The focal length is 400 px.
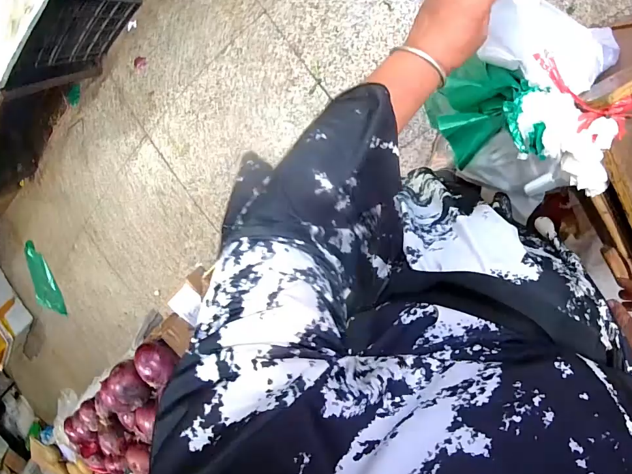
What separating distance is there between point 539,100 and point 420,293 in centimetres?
24.0

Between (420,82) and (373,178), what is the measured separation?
9.8cm

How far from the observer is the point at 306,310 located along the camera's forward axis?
0.224 meters

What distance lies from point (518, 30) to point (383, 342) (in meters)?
0.354

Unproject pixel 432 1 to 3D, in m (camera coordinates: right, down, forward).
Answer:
(0.096, -0.224, 0.322)

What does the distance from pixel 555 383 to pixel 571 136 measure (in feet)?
0.928

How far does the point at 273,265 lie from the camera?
240 millimetres

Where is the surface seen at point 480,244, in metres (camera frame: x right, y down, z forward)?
(0.159, 0.008, 0.367)

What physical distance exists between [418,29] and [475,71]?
0.699 feet

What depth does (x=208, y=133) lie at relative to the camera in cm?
127.0

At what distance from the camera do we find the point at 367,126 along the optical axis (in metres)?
0.292

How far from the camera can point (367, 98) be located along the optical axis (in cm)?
30.4

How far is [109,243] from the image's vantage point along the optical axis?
1599mm

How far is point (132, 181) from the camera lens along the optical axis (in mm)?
1432

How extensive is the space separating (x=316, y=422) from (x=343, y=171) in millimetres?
171

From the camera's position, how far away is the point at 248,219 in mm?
265

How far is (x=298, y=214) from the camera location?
0.268 metres

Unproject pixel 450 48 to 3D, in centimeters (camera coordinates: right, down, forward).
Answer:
(11.1, -16.8, 31.4)
